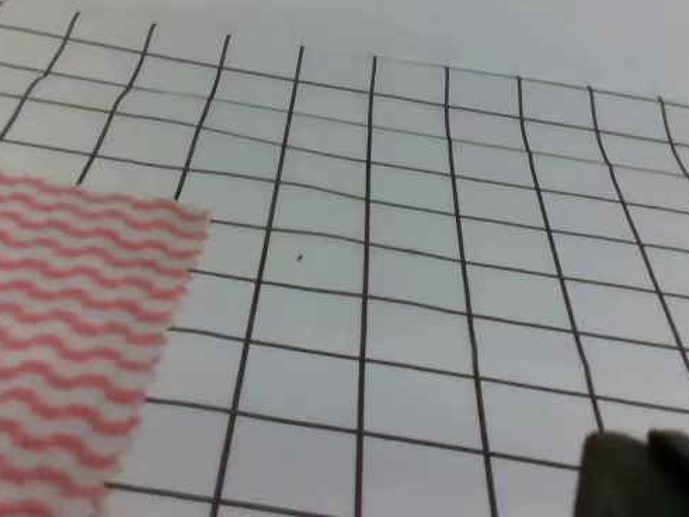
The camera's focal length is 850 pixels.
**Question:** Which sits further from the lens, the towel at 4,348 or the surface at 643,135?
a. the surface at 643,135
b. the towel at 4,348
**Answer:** a

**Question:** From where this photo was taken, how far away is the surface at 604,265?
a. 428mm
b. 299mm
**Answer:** a

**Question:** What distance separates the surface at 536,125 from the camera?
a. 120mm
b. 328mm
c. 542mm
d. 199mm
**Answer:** c

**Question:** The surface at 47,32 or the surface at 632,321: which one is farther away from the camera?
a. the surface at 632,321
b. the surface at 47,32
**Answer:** b

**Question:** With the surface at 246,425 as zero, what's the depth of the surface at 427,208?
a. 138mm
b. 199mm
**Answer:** a

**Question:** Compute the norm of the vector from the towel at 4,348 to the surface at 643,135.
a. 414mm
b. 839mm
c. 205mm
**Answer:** a

